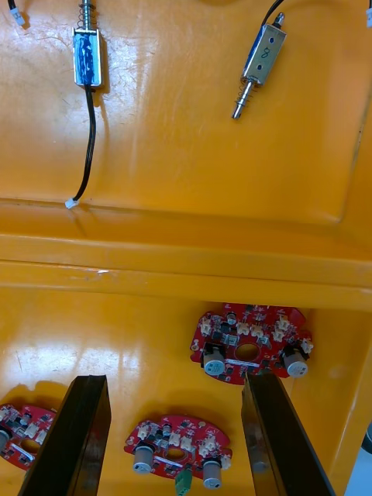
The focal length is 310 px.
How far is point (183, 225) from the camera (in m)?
0.194
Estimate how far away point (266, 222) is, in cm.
21.8
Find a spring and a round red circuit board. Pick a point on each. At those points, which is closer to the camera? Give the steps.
Spring: at (87, 18), depth ≈ 17.5 cm
Round red circuit board: at (194, 442), depth ≈ 25.7 cm
Comparison: 17.5 < 25.7
Answer: spring
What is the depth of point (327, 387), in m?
0.216
